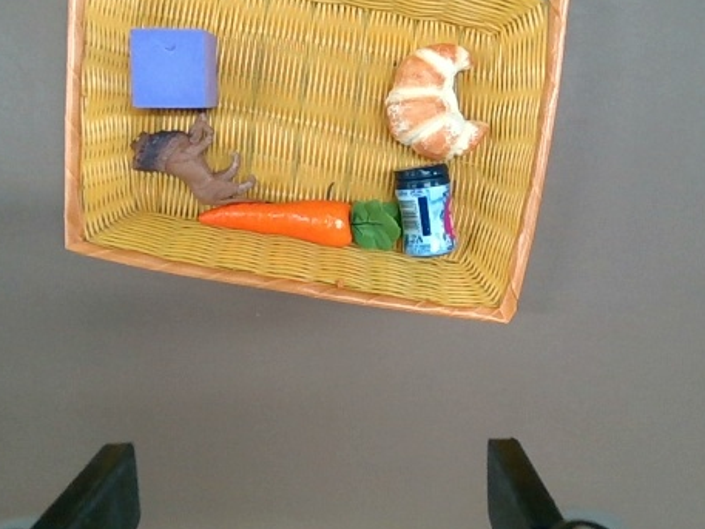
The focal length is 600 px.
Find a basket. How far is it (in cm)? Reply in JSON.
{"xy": [313, 14], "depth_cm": 52.5}
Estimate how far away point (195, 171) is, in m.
0.524
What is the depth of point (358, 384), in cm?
59.2
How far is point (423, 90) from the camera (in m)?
0.499
